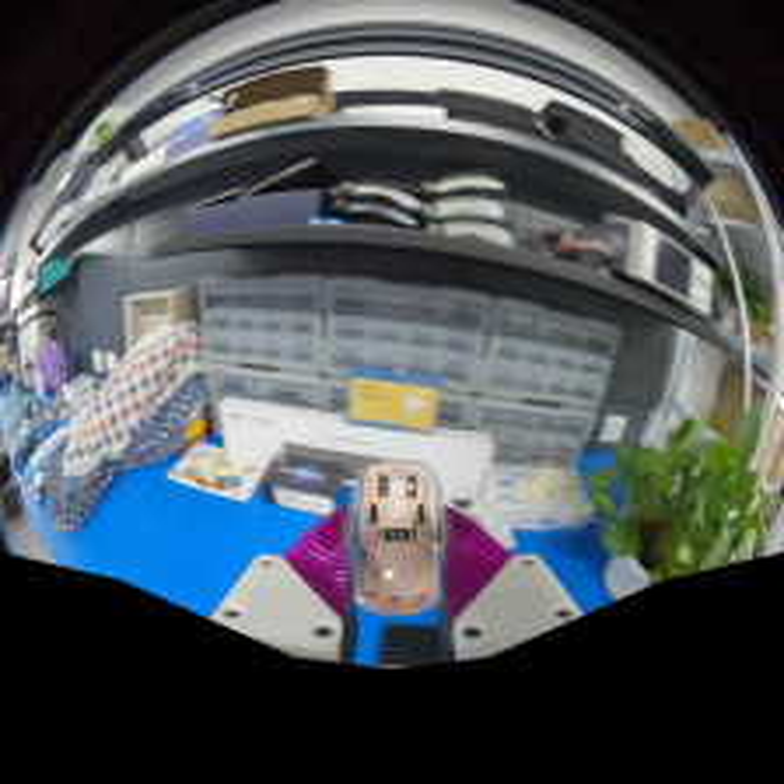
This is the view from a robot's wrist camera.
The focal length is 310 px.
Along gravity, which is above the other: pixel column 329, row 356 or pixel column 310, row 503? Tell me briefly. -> Pixel column 329, row 356 is higher.
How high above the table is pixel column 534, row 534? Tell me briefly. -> It's 0.0 cm up.
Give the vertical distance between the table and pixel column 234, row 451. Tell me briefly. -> Its height is 3.0 cm.
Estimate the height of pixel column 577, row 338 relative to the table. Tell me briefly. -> Its height is 34.3 cm.
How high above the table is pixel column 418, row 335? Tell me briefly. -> Its height is 30.0 cm.
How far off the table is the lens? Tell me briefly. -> The camera is at 41.3 cm.
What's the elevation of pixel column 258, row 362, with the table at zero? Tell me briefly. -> Its height is 21.3 cm.
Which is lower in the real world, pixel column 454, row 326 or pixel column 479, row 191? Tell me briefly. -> It's pixel column 454, row 326.
